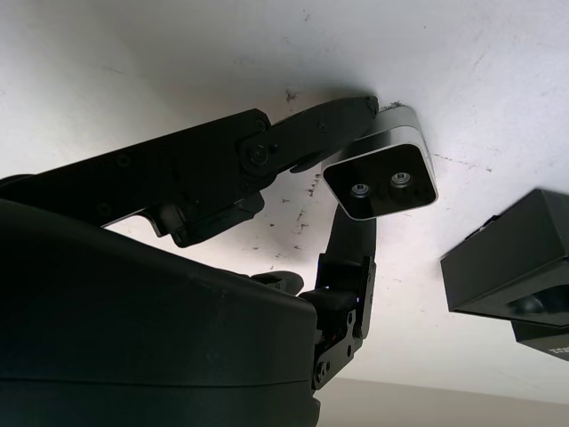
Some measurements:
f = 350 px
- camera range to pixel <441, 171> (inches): 6.8
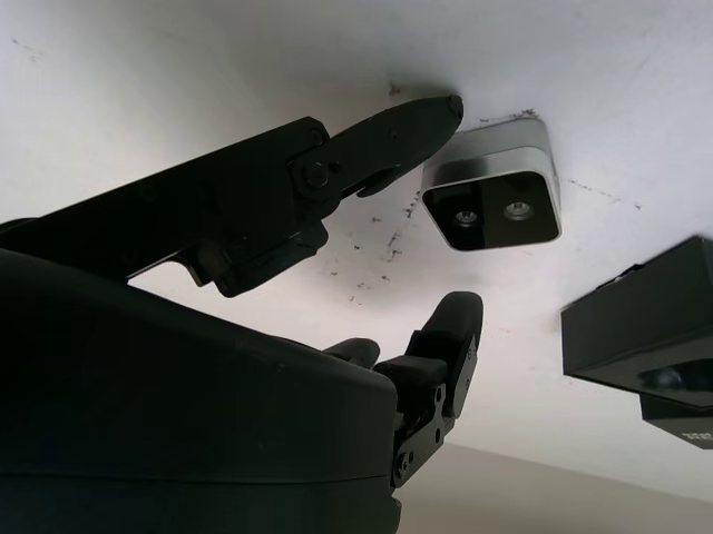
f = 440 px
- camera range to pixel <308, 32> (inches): 5.0
